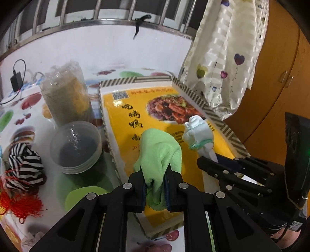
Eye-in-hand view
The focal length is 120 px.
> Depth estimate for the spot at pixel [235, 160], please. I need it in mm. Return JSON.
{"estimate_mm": 133}
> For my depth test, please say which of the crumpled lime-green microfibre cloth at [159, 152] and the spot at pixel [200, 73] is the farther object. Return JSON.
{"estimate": "spot at pixel [200, 73]"}
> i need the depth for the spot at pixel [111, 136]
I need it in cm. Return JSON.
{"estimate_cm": 19.9}
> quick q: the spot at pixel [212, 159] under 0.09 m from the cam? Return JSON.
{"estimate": false}
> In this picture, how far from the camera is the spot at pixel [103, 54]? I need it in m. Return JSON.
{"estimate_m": 0.379}
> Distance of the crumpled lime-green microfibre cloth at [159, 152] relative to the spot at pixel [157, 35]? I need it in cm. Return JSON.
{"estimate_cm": 53.6}
